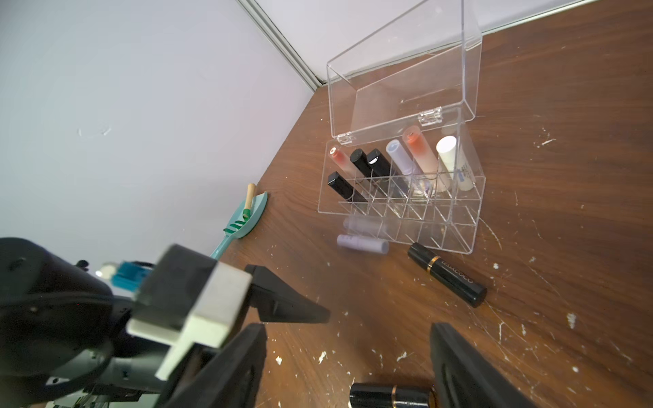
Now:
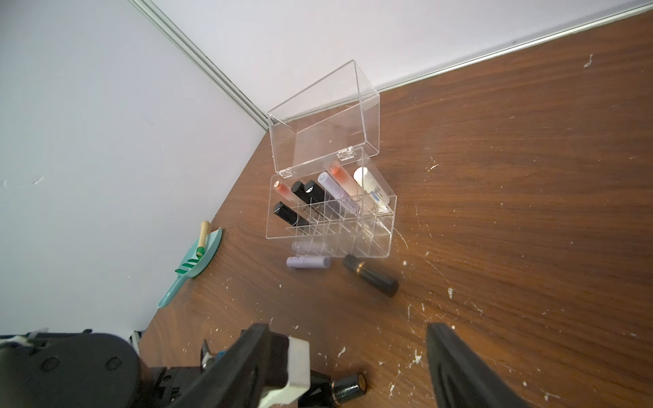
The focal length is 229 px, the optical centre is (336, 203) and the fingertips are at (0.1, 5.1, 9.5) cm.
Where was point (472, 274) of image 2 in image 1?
[614, 302]
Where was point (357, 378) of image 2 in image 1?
[426, 395]
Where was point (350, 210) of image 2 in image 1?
[419, 189]
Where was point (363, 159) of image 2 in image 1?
[452, 125]
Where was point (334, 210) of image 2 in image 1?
[399, 187]
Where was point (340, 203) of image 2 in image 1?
[408, 180]
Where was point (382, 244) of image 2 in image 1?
[463, 236]
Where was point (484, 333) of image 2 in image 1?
[636, 393]
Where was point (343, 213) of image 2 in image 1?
[412, 191]
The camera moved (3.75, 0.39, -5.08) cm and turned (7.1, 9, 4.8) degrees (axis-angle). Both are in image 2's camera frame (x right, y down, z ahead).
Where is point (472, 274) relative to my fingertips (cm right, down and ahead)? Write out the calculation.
Same point in image 1: (614, 302)
Lens distortion: small
Without the rotation = (614, 302) rotated by (-7.1, -9, -4.8) degrees = (557, 298)
Disparity in x = 557 − 472 = 85 px
Pixels from centre = 557 − 336 = 221 px
Depth = (focal length × move right − pixels from centre × move ahead) ÷ disparity = (229 × 3.75 − 221 × (-5.08)) ÷ 85 = (858.75 − (-1122.68)) ÷ 85 = 1981.43 ÷ 85 = 23.3 cm
Right of the camera ≈ 13.8 cm
Down from the camera ≈ 6.7 cm
Offset = (right, down, depth) − fingertips = (13.8, 6.7, 23.3) − (0.1, 5.1, 9.5) = (13.7, 1.6, 13.8) cm
Between the fingers? no
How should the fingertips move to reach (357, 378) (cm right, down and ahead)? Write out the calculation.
Same point in image 1: (426, 395)
Lens distortion: small
Without the rotation = (426, 395) rotated by (-7.1, -9, -4.8) degrees = (412, 428)
Disparity in x = 412 − 357 = 55 px
Pixels from centre = 412 − 336 = 76 px
Depth = (focal length × move right − pixels from centre × move ahead) ÷ disparity = (229 × 3.75 − 76 × (-5.08)) ÷ 55 = (858.75 − (-386.08)) ÷ 55 = 1244.83 ÷ 55 = 22.6 cm
Right of the camera ≈ 2.0 cm
Down from the camera ≈ 16.2 cm
Offset = (right, down, depth) − fingertips = (2.0, 16.2, 22.6) − (0.1, 5.1, 9.5) = (1.9, 11.1, 13.1) cm
Between the fingers? no
